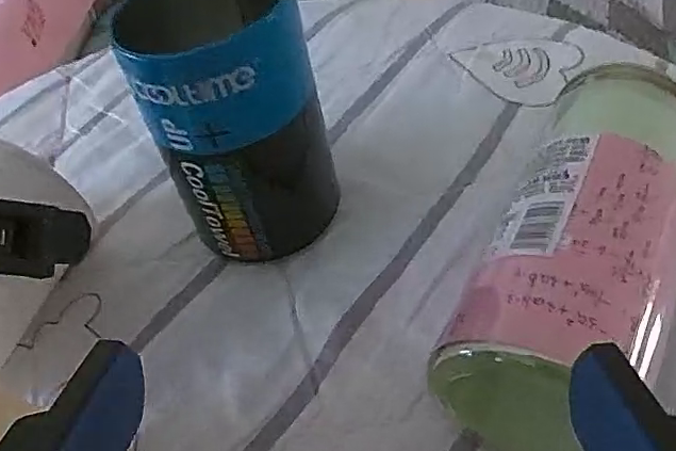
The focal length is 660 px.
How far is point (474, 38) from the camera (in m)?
0.355
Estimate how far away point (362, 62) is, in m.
0.350
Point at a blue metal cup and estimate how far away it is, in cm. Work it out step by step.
Location: (244, 194)
Edges: (154, 136), (314, 82)
Apparent size = √((314 − 154)² + (136 − 82)²) = 169 px
Actual size ≈ 5.8 cm
Distance = focal length × actual size / apparent size = 660 × 5.8 / 169 = 22.7 cm
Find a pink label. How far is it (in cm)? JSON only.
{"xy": [587, 257], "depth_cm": 17.0}
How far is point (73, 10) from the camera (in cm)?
103.3
